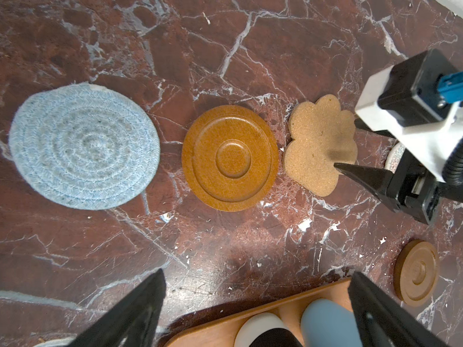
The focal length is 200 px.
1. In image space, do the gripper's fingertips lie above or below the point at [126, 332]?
above
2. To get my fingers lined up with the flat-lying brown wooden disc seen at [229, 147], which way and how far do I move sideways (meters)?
0.028m left
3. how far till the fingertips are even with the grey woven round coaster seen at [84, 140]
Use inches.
about 4.2in
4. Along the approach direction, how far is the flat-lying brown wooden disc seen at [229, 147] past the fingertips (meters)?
about 0.146m
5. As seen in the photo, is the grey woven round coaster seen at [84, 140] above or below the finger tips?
above
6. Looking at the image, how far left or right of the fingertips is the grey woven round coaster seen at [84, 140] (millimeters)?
150mm left
